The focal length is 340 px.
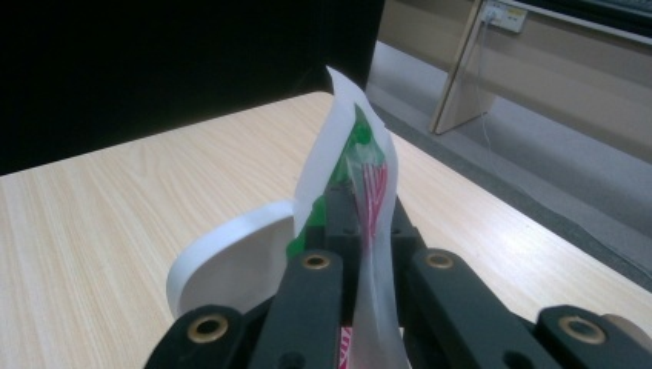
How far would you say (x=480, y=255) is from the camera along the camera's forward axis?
37.3 cm

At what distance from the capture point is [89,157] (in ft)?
1.39

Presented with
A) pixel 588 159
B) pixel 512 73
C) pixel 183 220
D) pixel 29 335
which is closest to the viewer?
pixel 29 335

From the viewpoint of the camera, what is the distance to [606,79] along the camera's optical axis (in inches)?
48.94

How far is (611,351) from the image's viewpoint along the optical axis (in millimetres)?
51

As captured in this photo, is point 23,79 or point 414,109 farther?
point 414,109

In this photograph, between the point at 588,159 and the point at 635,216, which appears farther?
the point at 588,159

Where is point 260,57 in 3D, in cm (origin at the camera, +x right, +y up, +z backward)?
(-17.3, 33.9, -89.1)

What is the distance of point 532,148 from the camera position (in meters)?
1.90

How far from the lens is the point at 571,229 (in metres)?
1.43

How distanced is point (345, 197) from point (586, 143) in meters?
2.48

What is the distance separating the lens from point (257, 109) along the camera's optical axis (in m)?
0.56

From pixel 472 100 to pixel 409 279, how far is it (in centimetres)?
204.6

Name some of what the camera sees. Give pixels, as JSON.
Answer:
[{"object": "bag", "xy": [362, 185]}]

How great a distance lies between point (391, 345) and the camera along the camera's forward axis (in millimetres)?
77

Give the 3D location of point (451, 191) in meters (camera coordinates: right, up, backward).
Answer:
(0.172, -0.009, -0.456)

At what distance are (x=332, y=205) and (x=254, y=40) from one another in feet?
2.83

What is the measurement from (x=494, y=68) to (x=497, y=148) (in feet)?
1.69
